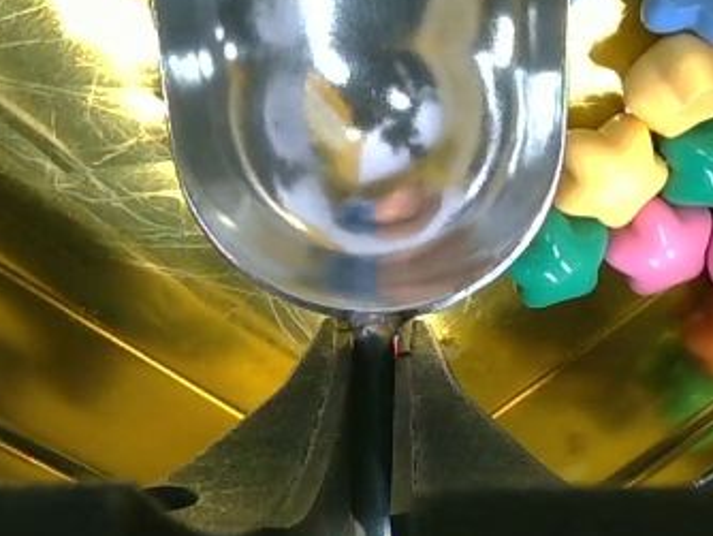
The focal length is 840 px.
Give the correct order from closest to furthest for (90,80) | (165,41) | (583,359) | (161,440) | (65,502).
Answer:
(65,502), (165,41), (90,80), (161,440), (583,359)

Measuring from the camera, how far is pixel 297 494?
0.246ft

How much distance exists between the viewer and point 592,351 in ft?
0.64

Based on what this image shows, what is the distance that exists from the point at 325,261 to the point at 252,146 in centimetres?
2.1

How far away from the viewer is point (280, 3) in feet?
0.42

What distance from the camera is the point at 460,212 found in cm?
13.2

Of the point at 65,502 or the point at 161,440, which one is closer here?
the point at 65,502

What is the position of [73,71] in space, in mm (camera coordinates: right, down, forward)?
(-49, -34, 148)

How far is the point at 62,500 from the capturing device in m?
0.04

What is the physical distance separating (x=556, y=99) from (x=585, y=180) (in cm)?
3.5

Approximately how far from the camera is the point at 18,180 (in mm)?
159

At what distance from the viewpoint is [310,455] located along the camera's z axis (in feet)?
0.28

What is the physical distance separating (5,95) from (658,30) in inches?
4.54

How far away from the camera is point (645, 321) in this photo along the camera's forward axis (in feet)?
0.61

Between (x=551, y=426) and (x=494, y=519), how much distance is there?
0.16 meters

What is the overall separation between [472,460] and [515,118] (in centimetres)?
6.4

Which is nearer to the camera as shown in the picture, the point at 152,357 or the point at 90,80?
the point at 90,80

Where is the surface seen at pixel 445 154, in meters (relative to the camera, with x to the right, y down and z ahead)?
(0.014, -0.018, 0.132)

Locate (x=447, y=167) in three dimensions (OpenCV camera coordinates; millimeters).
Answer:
(14, -16, 132)

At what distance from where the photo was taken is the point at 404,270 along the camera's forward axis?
131 mm

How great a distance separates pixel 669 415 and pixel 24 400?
0.12m

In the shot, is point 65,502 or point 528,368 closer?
point 65,502

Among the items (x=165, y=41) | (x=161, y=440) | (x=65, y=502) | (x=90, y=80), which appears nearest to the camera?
(x=65, y=502)
